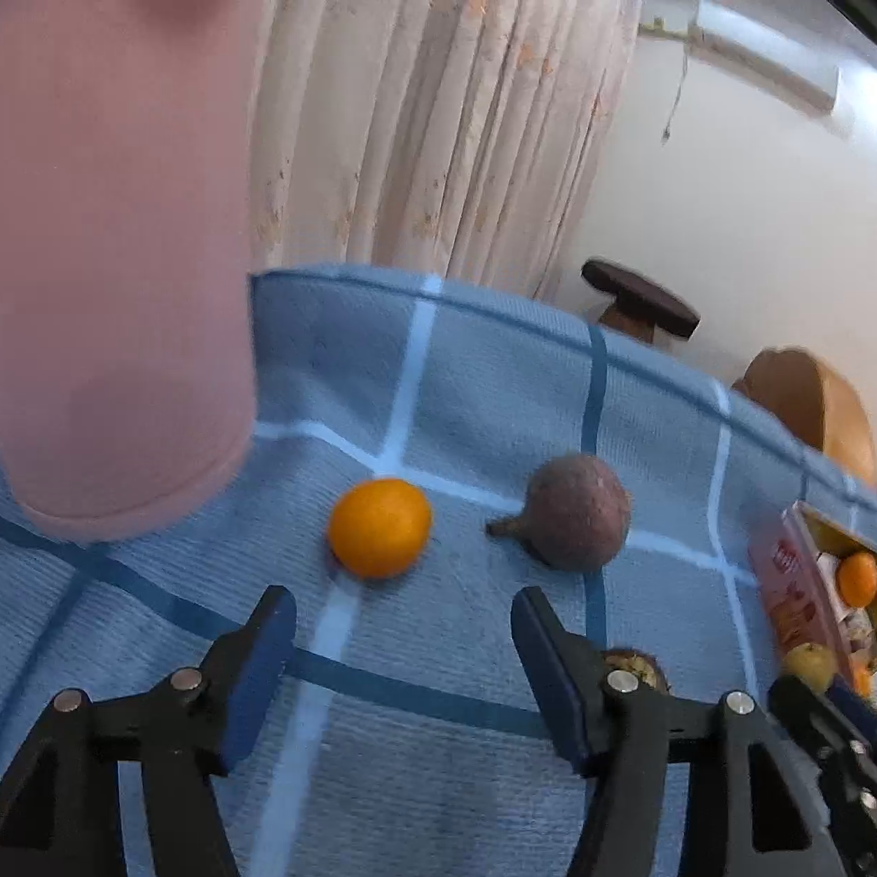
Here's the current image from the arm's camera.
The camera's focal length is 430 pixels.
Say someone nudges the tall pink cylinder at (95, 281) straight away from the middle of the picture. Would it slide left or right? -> Left.
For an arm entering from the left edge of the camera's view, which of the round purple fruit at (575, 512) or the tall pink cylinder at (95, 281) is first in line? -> The tall pink cylinder.
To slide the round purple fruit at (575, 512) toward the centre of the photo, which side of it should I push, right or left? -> Right.
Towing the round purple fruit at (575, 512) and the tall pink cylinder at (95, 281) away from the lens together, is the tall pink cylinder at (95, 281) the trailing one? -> Yes.
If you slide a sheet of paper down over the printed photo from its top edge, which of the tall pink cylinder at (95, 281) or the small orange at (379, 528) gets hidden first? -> The tall pink cylinder.
